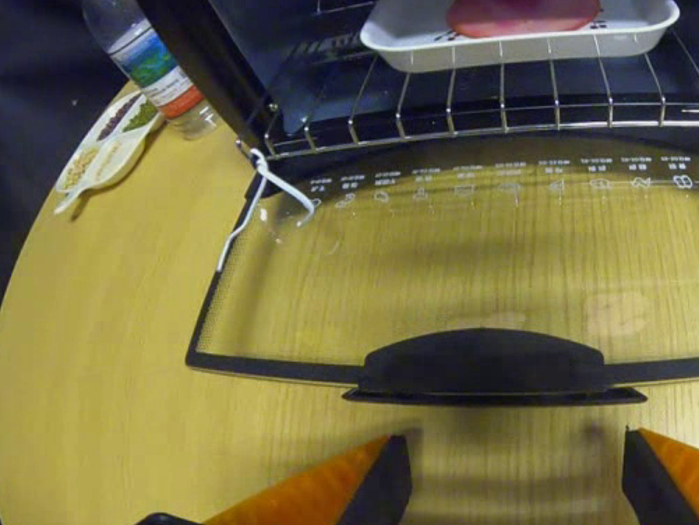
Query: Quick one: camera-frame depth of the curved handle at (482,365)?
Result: 0.164 m.
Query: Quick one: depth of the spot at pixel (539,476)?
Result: 0.136 m.
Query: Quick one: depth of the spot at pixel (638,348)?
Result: 0.140 m.
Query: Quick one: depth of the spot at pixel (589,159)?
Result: 0.196 m.
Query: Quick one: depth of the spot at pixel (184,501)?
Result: 0.195 m.
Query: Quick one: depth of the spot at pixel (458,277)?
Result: 0.192 m.
